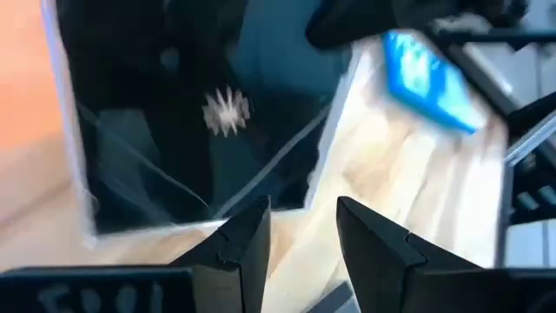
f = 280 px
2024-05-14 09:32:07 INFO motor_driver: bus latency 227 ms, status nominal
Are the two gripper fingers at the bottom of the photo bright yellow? No, the gripper fingers are black.
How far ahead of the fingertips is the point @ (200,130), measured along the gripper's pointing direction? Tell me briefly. Roughly 1.4 in.
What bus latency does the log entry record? 227 ms
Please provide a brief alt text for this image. Gripper above a dark, light-edged panel
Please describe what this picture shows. A black gripper is positioned over a pale, wood-like surface on which lies a dark panel with a light edge and a small, pale, spiky shape on it, with a blue item in the blurred background.
